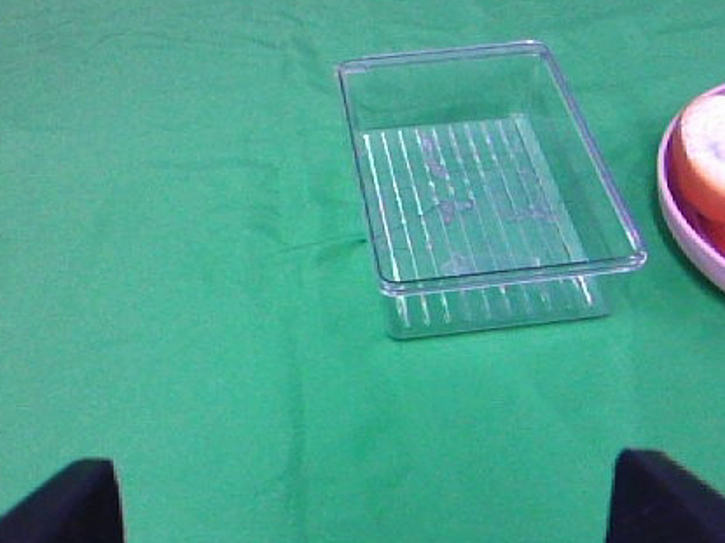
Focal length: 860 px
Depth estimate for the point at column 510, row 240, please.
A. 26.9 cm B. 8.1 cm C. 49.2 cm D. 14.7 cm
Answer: C. 49.2 cm
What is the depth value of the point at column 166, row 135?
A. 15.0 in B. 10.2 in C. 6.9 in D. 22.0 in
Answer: D. 22.0 in
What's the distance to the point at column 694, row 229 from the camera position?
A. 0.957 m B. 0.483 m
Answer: B. 0.483 m
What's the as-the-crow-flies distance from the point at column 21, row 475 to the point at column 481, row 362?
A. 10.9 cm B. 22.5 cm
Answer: B. 22.5 cm
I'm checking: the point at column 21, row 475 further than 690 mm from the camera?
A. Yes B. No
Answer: B. No
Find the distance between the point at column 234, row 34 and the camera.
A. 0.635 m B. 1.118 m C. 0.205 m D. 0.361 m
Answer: A. 0.635 m
